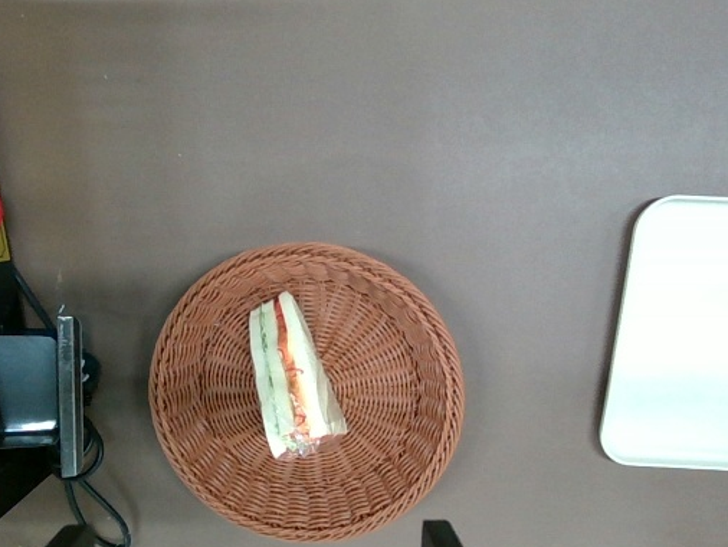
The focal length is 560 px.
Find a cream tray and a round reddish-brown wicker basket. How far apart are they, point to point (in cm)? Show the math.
Cream tray: pixel (702, 337), depth ~ 53.8 cm
Round reddish-brown wicker basket: pixel (400, 423), depth ~ 56.3 cm
Offset in the image plane ~ 30.3 cm
Depth offset = 56.3 - 53.8 = 2.5 cm
Distance = sqrt(offset in the image plane**2 + depth offset**2) = sqrt(30.3**2 + 2.5**2) = 30.4 cm
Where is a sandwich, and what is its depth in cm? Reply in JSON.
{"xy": [289, 377], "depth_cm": 47.3}
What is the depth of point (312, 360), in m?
0.483
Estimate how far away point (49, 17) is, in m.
0.500
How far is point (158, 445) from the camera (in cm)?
60.0
